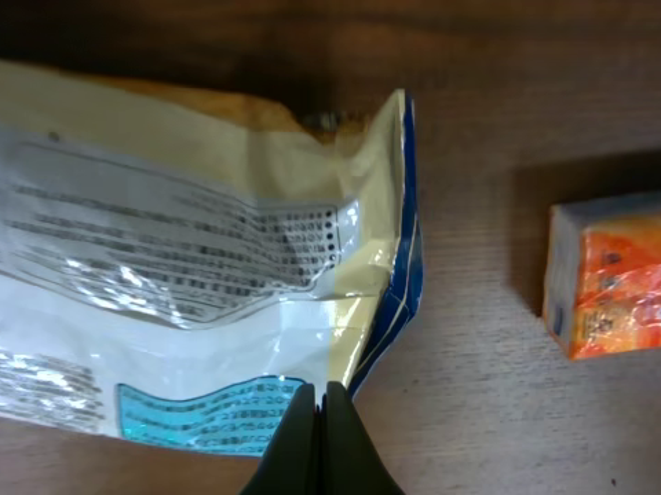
Find the distance between point [529, 131] and the camera. Use millimeters. Digits only.

149

How far into the scene is point [57, 50], counting from the camera in millimeters? Digits only.

130

distance camera point [468, 157]
Use millimeters. Digits only.

151

Find the depth of point [660, 190]. Use millimeters. Digits only.

161

Measure point [57, 50] to point [529, 131], straight line. Use millimeters. Digits only.

150

the depth at point [492, 46] in millimeters? Digits only.

138

Given point [438, 318] and point [595, 19], return the one closer to the camera.

point [595, 19]

distance point [492, 46] and point [438, 318]
Use millimeters. Digits only.

98

